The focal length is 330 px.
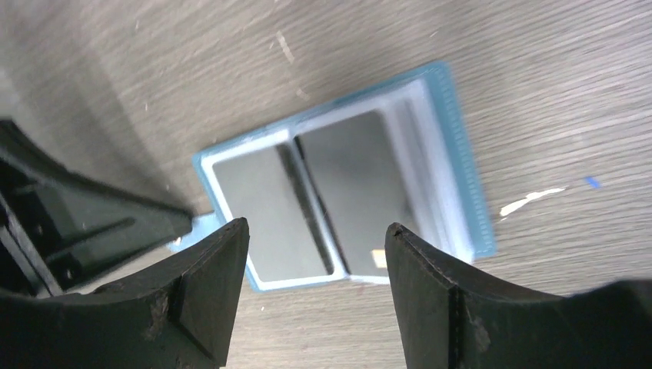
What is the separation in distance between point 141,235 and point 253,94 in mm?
112

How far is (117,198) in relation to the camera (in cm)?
19.5

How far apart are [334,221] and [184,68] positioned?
129mm

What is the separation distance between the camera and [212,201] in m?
0.22

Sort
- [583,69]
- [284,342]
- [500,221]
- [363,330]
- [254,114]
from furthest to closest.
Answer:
[284,342]
[363,330]
[254,114]
[500,221]
[583,69]

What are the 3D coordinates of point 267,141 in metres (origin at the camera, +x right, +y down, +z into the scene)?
(-0.031, -0.027, 0.191)

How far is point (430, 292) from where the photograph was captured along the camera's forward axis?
8.9cm

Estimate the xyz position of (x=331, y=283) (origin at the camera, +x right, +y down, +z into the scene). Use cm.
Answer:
(0.6, 6.3, 22.0)

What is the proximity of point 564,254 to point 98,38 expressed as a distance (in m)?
0.30

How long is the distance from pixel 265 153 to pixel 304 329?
0.438 ft

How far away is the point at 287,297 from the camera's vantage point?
237mm

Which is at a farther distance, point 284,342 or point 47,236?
point 284,342

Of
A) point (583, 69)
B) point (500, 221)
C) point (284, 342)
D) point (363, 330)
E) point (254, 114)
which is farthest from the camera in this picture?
point (284, 342)

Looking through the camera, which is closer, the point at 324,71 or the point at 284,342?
the point at 324,71

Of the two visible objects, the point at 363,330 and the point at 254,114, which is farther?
the point at 363,330

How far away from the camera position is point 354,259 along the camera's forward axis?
0.20 m

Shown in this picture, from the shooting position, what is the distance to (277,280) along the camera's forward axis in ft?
0.73

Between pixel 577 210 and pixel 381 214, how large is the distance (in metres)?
0.10

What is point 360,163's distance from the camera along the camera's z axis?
0.18 m

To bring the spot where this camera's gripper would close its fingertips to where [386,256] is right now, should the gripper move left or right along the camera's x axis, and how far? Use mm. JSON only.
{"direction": "right", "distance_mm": 31}

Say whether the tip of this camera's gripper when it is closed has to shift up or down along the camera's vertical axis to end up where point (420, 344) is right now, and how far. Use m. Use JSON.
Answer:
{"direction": "down", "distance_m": 0.028}

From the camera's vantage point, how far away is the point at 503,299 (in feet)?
0.21

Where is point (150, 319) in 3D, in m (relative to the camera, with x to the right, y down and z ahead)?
(-0.034, 0.026, 0.066)

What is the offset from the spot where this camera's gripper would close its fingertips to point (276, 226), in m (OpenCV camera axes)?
(-0.025, 0.005, 0.057)

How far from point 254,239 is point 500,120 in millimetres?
154

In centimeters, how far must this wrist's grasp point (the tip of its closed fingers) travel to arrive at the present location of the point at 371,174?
5.0

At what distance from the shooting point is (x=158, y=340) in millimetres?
69
